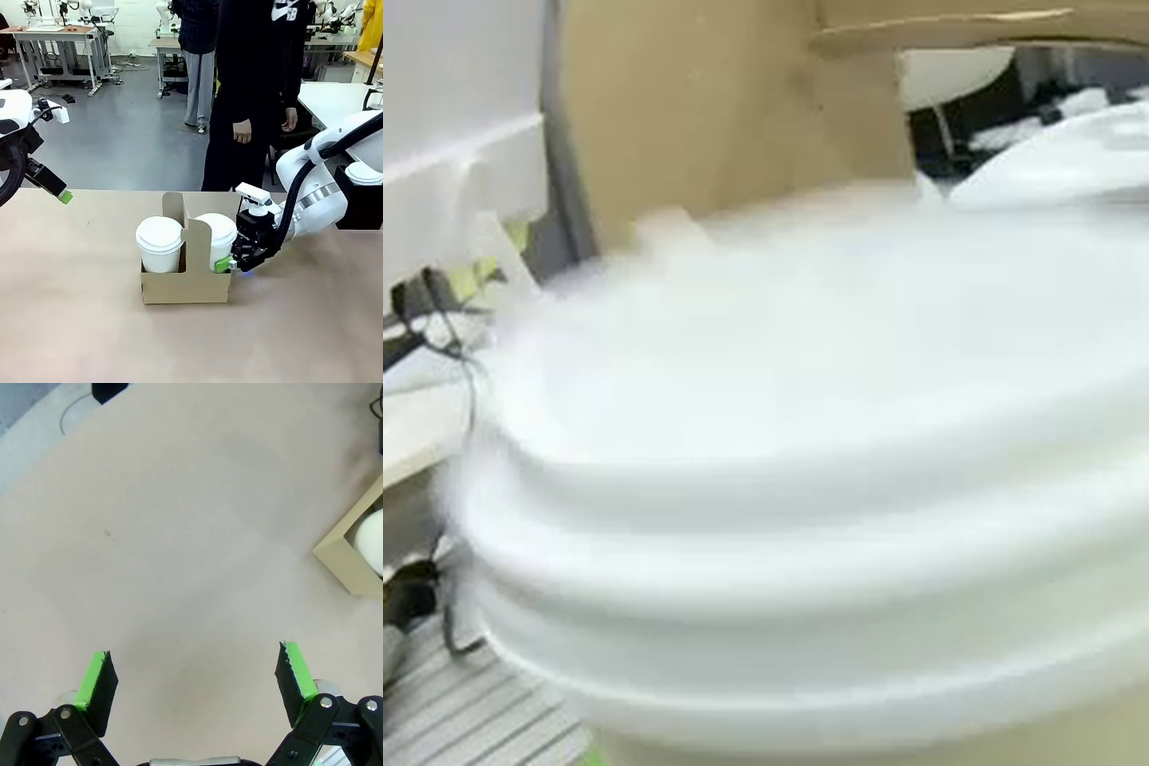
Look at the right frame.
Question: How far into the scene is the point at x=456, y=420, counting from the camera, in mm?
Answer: Around 894 mm.

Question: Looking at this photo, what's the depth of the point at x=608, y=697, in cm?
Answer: Around 7.8 cm.

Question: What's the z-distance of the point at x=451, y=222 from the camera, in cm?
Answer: Around 102.8 cm.

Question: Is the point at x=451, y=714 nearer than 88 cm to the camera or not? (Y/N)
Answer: Y.

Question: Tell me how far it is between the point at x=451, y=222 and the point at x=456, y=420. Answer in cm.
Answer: Around 23.8 cm.

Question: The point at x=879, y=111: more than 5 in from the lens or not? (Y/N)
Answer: Y.

